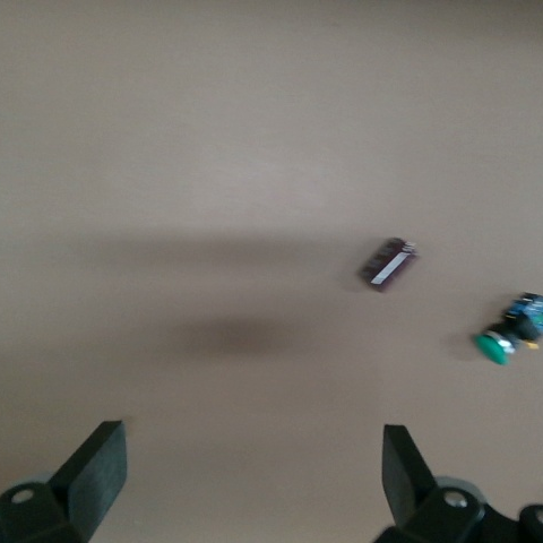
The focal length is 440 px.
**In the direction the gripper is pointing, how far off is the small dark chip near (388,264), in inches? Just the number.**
10.4

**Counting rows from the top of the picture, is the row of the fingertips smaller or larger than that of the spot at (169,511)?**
smaller

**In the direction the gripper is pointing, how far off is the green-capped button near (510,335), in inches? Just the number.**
10.8

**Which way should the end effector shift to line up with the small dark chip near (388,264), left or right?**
right

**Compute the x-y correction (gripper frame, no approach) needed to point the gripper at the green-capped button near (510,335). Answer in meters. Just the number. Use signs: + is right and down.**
[+0.242, +0.036]

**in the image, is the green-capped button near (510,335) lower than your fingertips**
no

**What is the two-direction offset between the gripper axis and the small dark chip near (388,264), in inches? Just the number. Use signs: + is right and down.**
[+4.4, -1.5]

